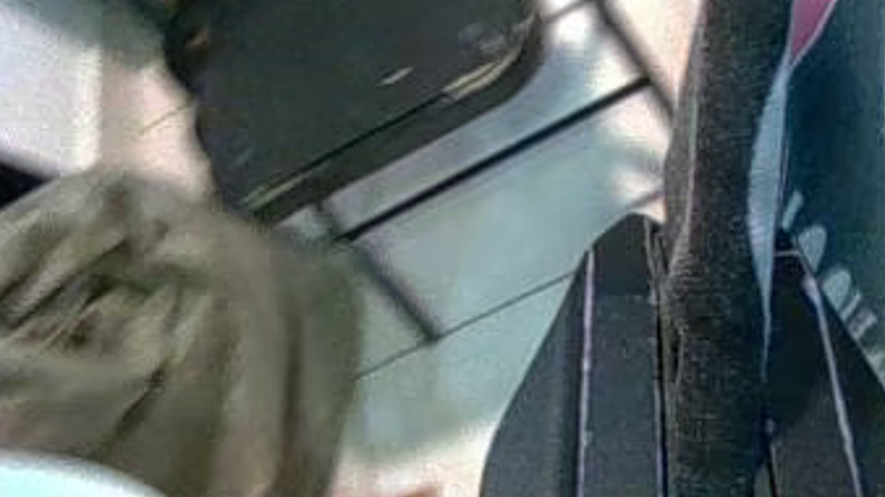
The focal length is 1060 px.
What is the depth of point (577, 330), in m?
0.08
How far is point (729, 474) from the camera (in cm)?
7.1
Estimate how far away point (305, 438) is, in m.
1.12
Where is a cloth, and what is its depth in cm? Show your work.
Pixel: (108, 323)
Opposite edges: (28, 449), (107, 175)
Size in the image = √((107 - 28)² + (449 - 175)²) = 285 px
True size ≈ 26.1 cm
Depth = focal length × true size / size in the image = 1060 × 26.1 / 285 = 97.1 cm
